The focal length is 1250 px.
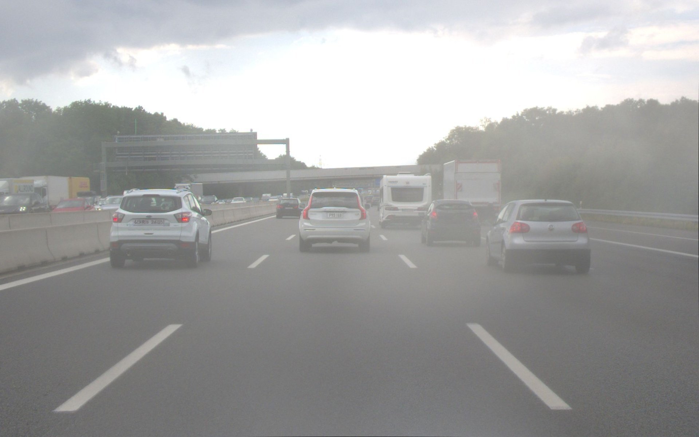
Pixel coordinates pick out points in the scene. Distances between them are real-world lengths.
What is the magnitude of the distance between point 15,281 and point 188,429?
47.2 feet

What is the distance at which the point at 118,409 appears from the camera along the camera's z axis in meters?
8.92

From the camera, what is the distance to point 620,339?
44.2ft

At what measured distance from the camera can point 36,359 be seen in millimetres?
11580

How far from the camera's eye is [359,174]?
32271mm

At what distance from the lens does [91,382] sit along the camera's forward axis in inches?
391

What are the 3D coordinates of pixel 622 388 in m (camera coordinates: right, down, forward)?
(2.19, 1.38, 9.92)

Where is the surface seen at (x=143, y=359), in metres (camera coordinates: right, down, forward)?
(-1.90, 1.35, 11.64)

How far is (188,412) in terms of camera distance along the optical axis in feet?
29.1

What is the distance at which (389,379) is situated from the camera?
1045 centimetres

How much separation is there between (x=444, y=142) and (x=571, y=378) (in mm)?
56556

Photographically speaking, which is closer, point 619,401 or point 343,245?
point 619,401

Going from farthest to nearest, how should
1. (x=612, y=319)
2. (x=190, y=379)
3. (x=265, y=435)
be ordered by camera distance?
(x=612, y=319) > (x=190, y=379) > (x=265, y=435)

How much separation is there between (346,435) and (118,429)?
5.07ft

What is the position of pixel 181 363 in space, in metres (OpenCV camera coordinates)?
(-1.53, 1.37, 11.54)

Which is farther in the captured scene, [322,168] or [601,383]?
[322,168]

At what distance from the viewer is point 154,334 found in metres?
13.6

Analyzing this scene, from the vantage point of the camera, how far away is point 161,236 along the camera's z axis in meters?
24.1

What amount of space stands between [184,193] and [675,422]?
17.3 m

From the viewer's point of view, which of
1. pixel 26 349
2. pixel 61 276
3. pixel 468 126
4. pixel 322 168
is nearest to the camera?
pixel 26 349

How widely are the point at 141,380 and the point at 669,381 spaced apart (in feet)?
14.4

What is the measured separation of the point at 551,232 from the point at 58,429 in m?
16.3

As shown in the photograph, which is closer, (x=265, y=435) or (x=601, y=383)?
(x=265, y=435)
